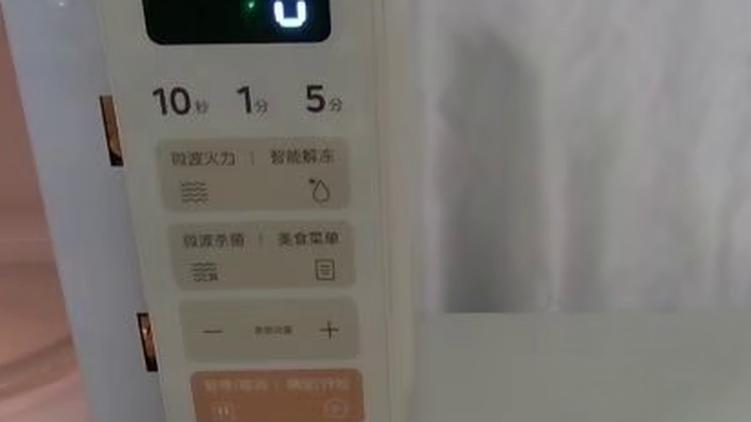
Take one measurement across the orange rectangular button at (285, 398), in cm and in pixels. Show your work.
Real span ≈ 5.9 cm
Edge pixels: (193, 400), (362, 397)
Apparent span = √((362 - 193)² + (400 - 397)²) = 169 px
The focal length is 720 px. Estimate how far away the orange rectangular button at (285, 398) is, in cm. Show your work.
Distance from the camera = focal length × real span / apparent span = 720 × 5.9 / 169 = 25.1 cm
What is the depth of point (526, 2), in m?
0.525
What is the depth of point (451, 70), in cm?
54.5
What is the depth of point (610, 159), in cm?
56.8
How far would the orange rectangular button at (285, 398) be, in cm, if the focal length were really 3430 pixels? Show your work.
Distance from the camera = focal length × real span / apparent span = 3430 × 5.9 / 169 = 119.7 cm
